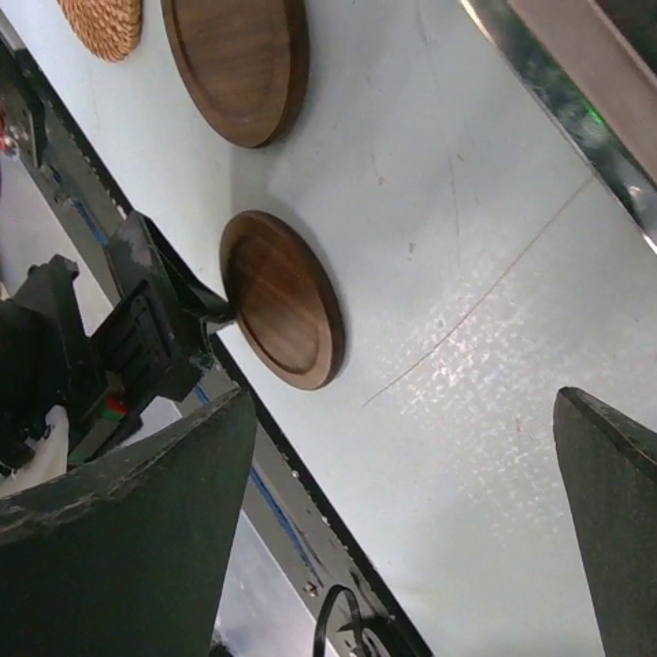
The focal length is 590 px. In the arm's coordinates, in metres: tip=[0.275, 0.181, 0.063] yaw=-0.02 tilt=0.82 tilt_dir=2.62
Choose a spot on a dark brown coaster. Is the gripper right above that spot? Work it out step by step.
Dark brown coaster: at (282, 297)
Spot straight below the gripper: (522, 323)
Gap right in the image ≈ -0.123 m
Gap up in the image ≈ -0.032 m (measured in the arm's xy plane; from this camera angle, the point appears above the landing spot)
Image right, in the arm's axes = (cos(yaw), sin(yaw)) = (cos(-0.02), sin(-0.02)) = (1.000, -0.020)
Image up, in the arm's axes = (-sin(yaw), cos(yaw)) = (0.020, 1.000)
Move = gap right × image right + gap up × image up = -0.123 × (1.000, -0.020) + (-0.032) × (0.020, 1.000) = (-0.124, -0.030) m
New position = tip + move = (0.275, 0.181) + (-0.124, -0.030) = (0.151, 0.151) m
Length of the move = √((-0.124)² + (-0.030)²) = 0.128 m
Lined up (within 0.02 m)? 0.128 ≥ 0.02, so no
